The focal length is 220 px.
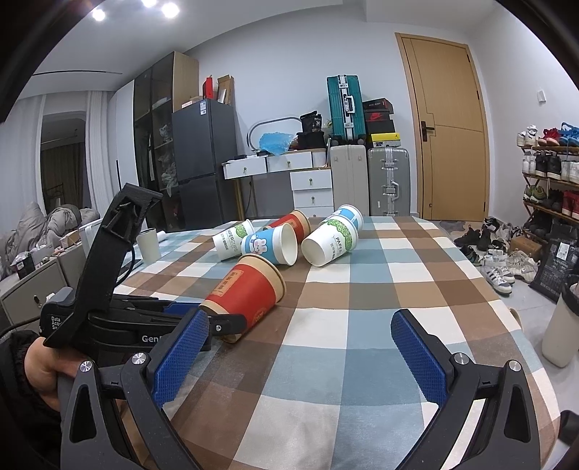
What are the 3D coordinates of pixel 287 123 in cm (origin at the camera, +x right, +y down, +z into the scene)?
(-12.3, -130.6, 202.2)

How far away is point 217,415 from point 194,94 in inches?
120.69

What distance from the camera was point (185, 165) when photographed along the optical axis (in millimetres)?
1937

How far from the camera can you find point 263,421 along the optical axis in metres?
0.131

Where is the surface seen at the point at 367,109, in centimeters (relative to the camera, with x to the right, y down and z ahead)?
(59.9, -124.5, 161.6)

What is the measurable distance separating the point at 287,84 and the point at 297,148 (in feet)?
2.800

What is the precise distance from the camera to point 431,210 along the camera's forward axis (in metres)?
2.091

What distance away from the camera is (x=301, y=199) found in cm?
189.4

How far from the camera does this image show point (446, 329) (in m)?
0.192

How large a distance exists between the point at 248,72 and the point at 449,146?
93.74 inches

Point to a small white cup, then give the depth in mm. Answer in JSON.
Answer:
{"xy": [149, 245], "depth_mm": 655}

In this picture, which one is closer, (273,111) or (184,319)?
(184,319)

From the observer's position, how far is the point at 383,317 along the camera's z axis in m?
0.233

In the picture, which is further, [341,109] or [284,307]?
[341,109]

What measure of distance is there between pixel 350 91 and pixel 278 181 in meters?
1.167

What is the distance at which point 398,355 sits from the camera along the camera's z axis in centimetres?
17.8

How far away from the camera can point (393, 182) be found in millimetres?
1633

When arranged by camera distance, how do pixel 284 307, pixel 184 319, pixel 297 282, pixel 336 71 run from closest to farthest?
pixel 184 319 < pixel 284 307 < pixel 297 282 < pixel 336 71
